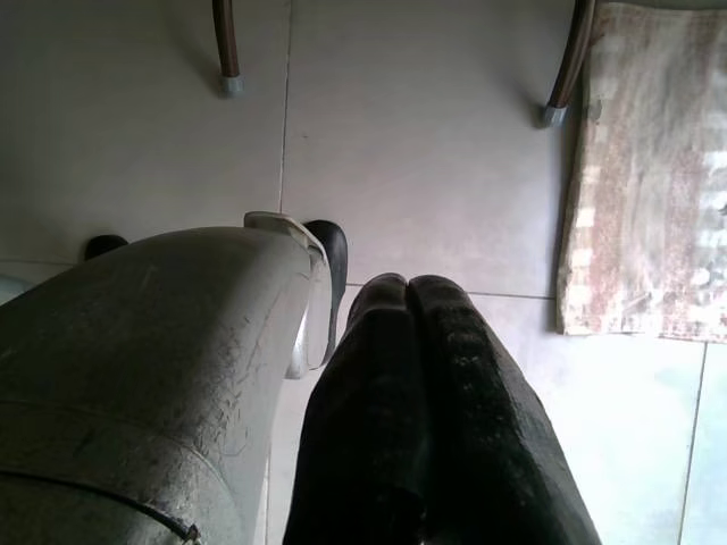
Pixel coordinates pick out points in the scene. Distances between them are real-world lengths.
Please compute the straight-line distance between the point at (702,447) and the point at (519,208). A rough figure will do.

About 43 cm.

what depth is the point at (519,208) at
A rough figure will do.

About 62 cm.

Report the depth difference of the point at (163,371) with respect to the point at (490,337). A rough figure will do.

About 3 cm.

How far from the point at (163,371) is the point at (490,337)? A rough figure will do.

About 7 cm.

How far away does the point at (194,351) sit from the point where this was shot? A rough figure will do.

About 11 cm.

Is the point at (493,81) nearer than 35 cm to the camera or not?

No.

Next, the distance between the point at (493,81) and the point at (658,502). A rough figure will do.

About 64 cm.

